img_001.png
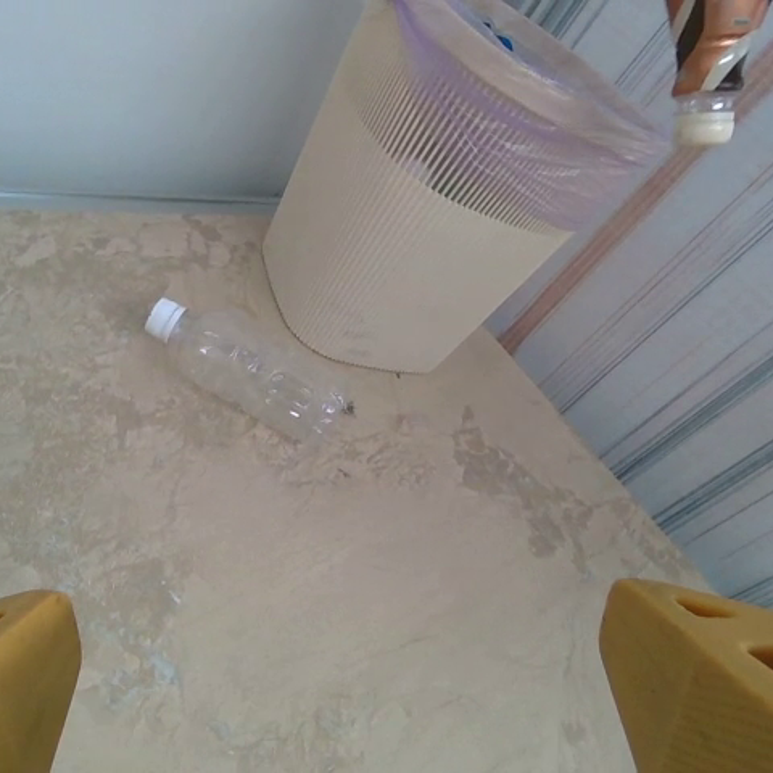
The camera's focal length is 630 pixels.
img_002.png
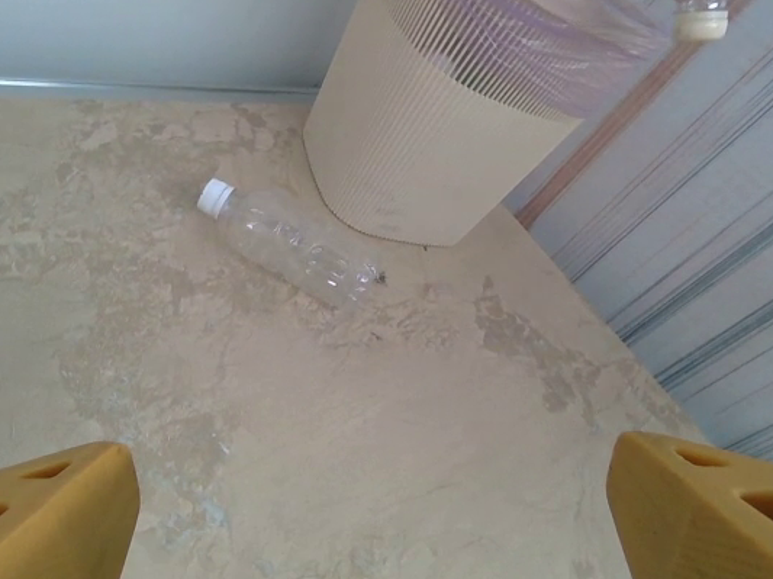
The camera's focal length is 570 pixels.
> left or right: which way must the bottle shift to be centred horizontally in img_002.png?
right
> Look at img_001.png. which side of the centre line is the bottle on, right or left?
left
